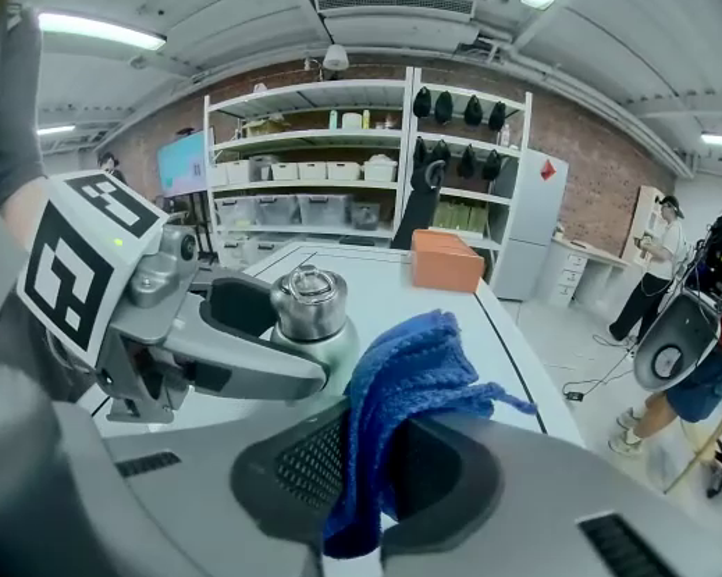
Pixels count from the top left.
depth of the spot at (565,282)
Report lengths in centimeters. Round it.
174

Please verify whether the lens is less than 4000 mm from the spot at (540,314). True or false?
True.

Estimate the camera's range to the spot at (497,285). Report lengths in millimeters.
1912

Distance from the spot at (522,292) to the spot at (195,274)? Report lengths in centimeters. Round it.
255

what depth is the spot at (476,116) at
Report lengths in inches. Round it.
48

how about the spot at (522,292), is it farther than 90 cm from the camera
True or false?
True.

